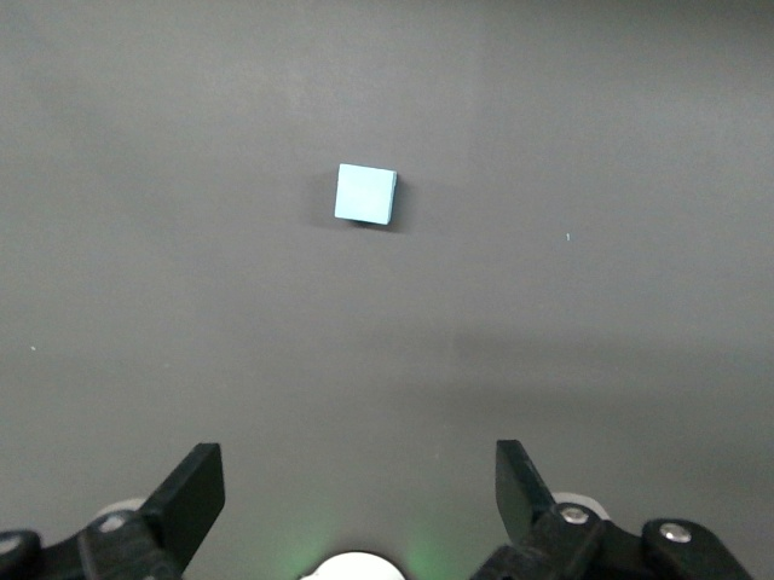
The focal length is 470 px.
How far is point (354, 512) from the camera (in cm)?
66.6
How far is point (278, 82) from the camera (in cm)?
54.9
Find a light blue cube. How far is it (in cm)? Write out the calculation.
Pixel: (367, 187)
Edges: (337, 190), (392, 198)
Apparent size = √((392 - 337)² + (198 - 190)²) = 56 px
Physical size ≈ 6.2 cm
Distance from the camera = focal length · physical size / apparent size = 470 · 6.2 / 56 = 52.0 cm
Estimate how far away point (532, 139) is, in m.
0.550
